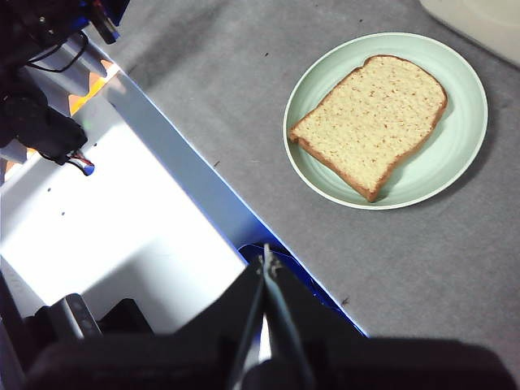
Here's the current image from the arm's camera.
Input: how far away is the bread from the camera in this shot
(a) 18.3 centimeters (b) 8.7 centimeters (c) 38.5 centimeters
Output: (c) 38.5 centimeters
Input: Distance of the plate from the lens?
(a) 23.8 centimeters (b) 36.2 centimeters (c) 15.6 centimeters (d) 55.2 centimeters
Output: (b) 36.2 centimeters
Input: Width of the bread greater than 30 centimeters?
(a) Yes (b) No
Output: (b) No
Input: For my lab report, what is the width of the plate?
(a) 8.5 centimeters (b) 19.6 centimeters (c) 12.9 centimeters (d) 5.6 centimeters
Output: (b) 19.6 centimeters
